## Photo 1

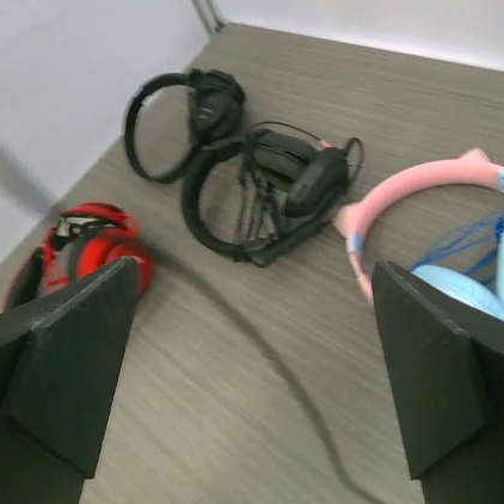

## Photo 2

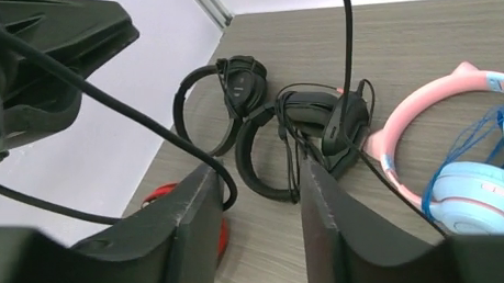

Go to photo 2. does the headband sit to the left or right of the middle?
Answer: right
